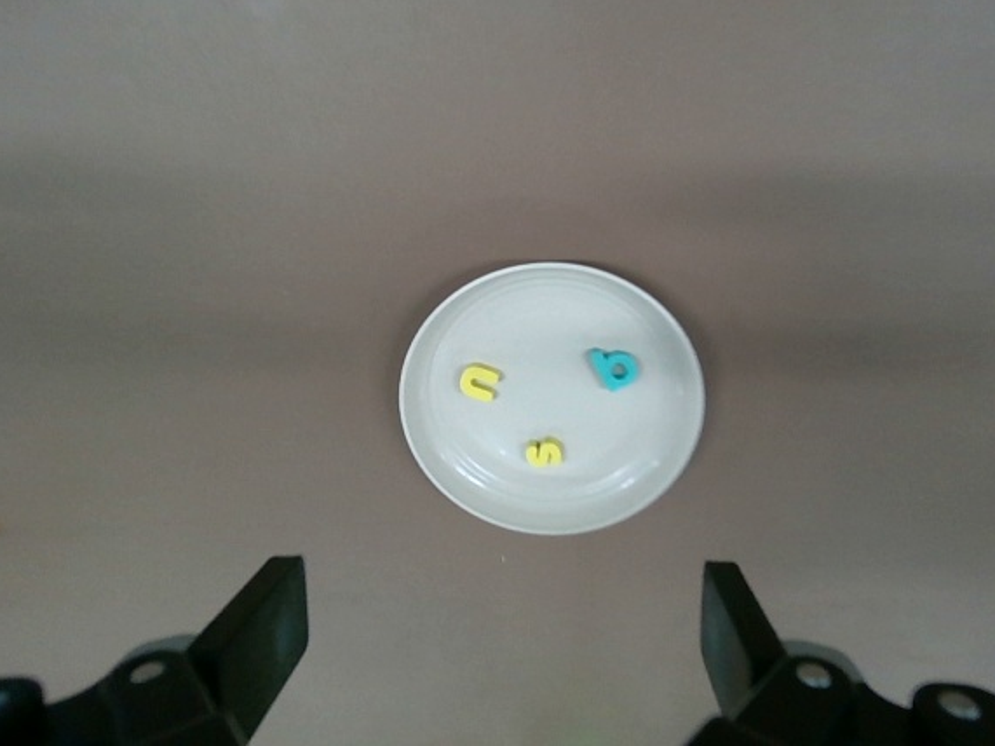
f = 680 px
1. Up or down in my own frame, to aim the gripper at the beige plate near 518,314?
up
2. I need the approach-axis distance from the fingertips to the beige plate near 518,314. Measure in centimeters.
~28.5 cm
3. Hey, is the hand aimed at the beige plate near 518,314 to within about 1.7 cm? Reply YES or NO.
NO
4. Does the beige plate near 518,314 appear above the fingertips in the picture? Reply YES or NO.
YES
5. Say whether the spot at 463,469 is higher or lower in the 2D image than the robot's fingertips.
higher
